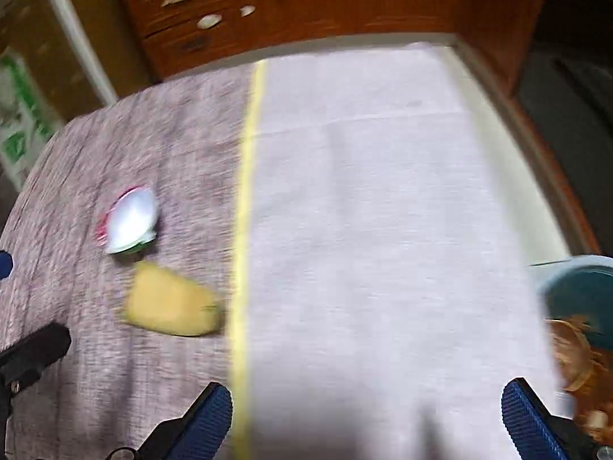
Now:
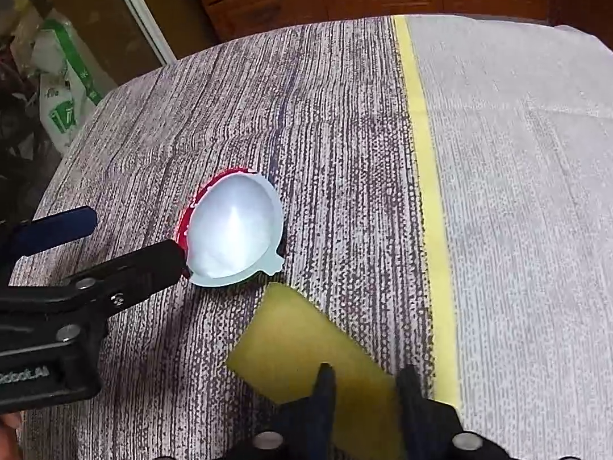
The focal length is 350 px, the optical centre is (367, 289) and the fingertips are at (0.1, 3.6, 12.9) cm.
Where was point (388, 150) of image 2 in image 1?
[226, 166]
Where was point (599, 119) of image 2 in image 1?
[394, 119]
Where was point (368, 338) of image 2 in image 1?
[198, 276]
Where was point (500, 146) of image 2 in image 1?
[300, 153]
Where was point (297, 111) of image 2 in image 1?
[179, 144]
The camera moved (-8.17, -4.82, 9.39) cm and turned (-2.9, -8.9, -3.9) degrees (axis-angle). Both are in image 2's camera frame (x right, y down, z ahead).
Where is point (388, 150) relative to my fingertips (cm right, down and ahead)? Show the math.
Match in image 1: (226, 166)
Lens distortion: too large to triangulate
Estimated depth ≈ 18.4 cm
Right of the camera ≈ 1.2 cm
Down from the camera ≈ -7.7 cm
From the fingertips = (right, down, depth) − fingertips = (1.2, -7.7, 18.4) − (0.1, 3.6, 12.9) = (1.1, -11.3, 5.5) cm
Would the fingertips close on that exact spot? no
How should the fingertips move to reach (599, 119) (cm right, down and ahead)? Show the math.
Match in image 1: (394, 119)
Lens distortion: too large to triangulate
Estimated depth ≈ 17.9 cm
Right of the camera ≈ 15.9 cm
Down from the camera ≈ -11.6 cm
From the fingertips = (right, down, depth) − fingertips = (15.9, -11.6, 17.9) − (0.1, 3.6, 12.9) = (15.8, -15.2, 5.0) cm
Would the fingertips close on that exact spot? no
